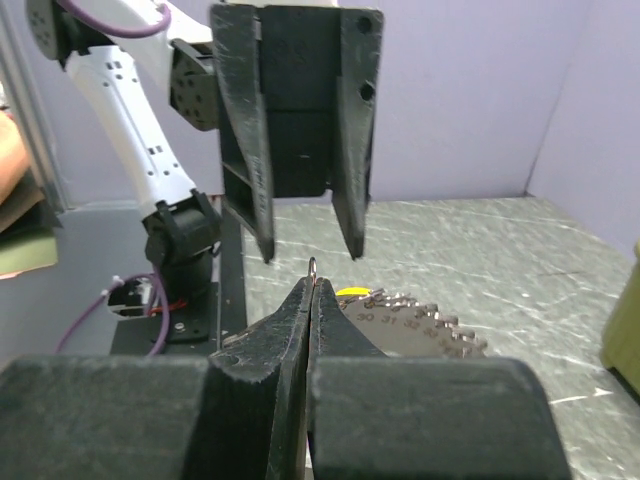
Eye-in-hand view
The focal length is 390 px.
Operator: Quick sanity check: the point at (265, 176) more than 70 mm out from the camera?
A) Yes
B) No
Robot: A)
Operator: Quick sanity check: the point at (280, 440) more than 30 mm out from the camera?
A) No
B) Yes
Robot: B)
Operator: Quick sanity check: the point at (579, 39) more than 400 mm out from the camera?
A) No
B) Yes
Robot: B)
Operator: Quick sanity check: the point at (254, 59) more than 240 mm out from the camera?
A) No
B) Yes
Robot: A)
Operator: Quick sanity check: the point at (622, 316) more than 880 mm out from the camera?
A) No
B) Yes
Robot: A)
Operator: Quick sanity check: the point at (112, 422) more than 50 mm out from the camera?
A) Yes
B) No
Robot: B)
